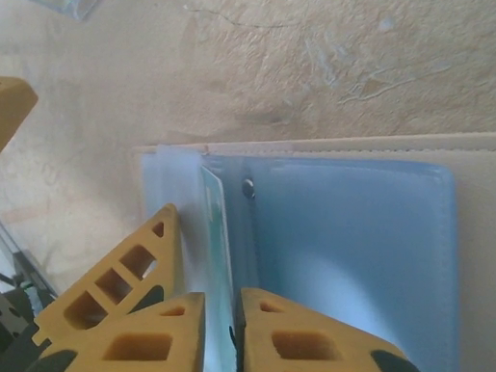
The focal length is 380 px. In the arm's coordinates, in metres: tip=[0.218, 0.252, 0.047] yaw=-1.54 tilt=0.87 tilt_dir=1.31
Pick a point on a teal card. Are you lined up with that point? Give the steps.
Teal card: pixel (216, 240)
Where the gripper would land, going straight down: (303, 266)
Gap right in the image: about -0.032 m
Gap up in the image: about 0.000 m
Image right, in the arm's axes = (cos(yaw), sin(yaw)) = (cos(-1.54), sin(-1.54)) = (0.031, -1.000)
Image up, in the arm's axes = (-sin(yaw), cos(yaw)) = (1.000, 0.031)
Move = gap right * image right + gap up * image up = -0.032 * (0.031, -1.000) + 0.000 * (1.000, 0.031) = (-0.001, 0.032) m
New position = tip + move = (0.218, 0.252) + (-0.001, 0.032) = (0.217, 0.284) m
Distance to move = sqrt((-0.001)^2 + 0.032^2) = 0.032 m
Lined up (within 0.02 m)? 0.032 >= 0.02, so no
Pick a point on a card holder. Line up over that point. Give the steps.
Card holder: pixel (349, 250)
Where the gripper would land, going straight down: (303, 266)
Gap right in the image: about 0.014 m
Gap up in the image: about 0.011 m
Image right, in the arm's axes = (cos(yaw), sin(yaw)) = (cos(-1.54), sin(-1.54)) = (0.031, -1.000)
Image up, in the arm's axes = (-sin(yaw), cos(yaw)) = (1.000, 0.031)
Move = gap right * image right + gap up * image up = 0.014 * (0.031, -1.000) + 0.011 * (1.000, 0.031) = (0.011, -0.014) m
New position = tip + move = (0.218, 0.252) + (0.011, -0.014) = (0.229, 0.238) m
Distance to move = sqrt(0.011^2 + (-0.014)^2) = 0.018 m
Already lined up (within 0.02 m)? 0.018 < 0.02, so yes
